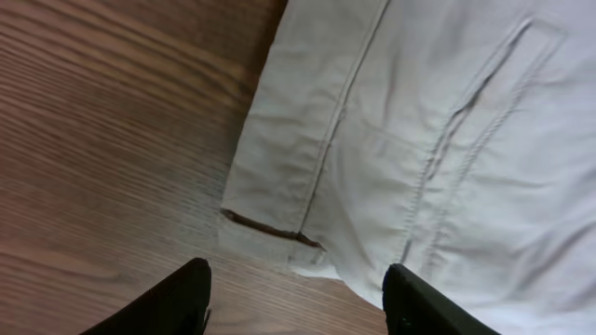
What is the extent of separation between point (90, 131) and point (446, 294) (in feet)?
0.790

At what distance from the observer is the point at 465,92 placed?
0.158 m

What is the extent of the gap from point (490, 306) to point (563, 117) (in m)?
0.127

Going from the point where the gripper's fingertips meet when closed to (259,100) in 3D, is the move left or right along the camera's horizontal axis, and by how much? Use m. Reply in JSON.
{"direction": "left", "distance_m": 0.021}

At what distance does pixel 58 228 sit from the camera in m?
0.194

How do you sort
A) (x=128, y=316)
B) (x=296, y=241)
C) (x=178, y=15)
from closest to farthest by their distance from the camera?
(x=128, y=316) → (x=178, y=15) → (x=296, y=241)

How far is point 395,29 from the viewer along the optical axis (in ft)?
0.496

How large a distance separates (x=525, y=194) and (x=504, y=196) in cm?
1.2

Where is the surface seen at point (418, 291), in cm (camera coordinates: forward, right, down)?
(7.3, 2.9, 3.0)

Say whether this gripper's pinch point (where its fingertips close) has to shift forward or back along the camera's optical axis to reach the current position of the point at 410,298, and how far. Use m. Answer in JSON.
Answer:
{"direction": "back", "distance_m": 0.020}

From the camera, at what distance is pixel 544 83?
0.516 feet

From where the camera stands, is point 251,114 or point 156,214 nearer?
point 251,114

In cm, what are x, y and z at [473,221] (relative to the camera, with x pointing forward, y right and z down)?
(18.0, 10.4, 3.2)

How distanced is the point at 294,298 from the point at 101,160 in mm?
154

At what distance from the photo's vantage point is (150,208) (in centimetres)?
18.9

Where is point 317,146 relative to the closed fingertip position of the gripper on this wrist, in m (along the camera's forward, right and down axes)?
(0.071, 0.010, -0.046)

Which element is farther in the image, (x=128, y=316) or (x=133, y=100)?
(x=133, y=100)

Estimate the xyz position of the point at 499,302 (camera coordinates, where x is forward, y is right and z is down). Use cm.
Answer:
(19.9, 13.3, 8.9)

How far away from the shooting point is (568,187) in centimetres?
17.4

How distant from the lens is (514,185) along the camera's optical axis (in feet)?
0.569

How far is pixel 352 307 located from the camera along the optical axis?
0.717ft

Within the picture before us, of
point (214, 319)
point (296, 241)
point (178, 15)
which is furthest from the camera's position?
point (214, 319)

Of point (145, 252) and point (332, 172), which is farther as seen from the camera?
point (145, 252)

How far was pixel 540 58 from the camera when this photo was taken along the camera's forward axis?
0.154 meters

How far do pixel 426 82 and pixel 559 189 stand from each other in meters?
0.104

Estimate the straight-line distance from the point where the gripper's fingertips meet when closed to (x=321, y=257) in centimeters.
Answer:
9.4

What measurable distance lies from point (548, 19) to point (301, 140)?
0.137m
